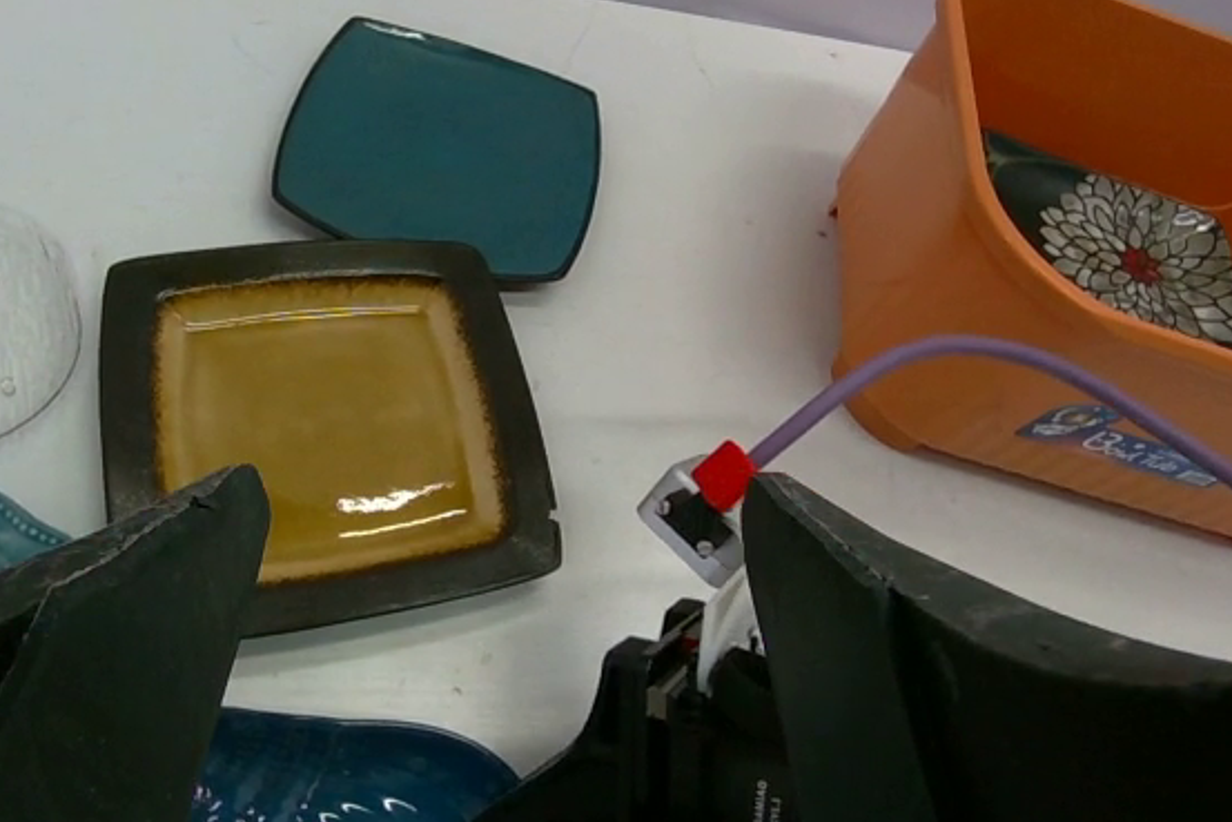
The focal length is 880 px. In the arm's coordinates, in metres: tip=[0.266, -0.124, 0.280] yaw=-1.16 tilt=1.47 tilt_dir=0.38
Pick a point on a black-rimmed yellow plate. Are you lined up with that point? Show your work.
Black-rimmed yellow plate: at (315, 417)
Going straight down, the gripper lands at: (352, 753)
Gap right in the image ≈ -0.035 m
Gap up in the image ≈ 0.157 m
Image right, in the arm's axes = (cos(yaw), sin(yaw)) = (cos(-1.16), sin(-1.16)) = (0.399, -0.917)
Image up, in the arm's axes = (-sin(yaw), cos(yaw)) = (0.917, 0.399)
Move = gap right × image right + gap up × image up = -0.035 × (0.399, -0.917) + 0.157 × (0.917, 0.399) = (0.130, 0.095) m
Target = tip + move = (0.266, -0.124) + (0.130, 0.095) = (0.396, -0.029) m
Length of the move = √(0.130² + 0.095²) = 0.161 m
Lined up (within 0.02 m)? 0.161 ≥ 0.02, so no
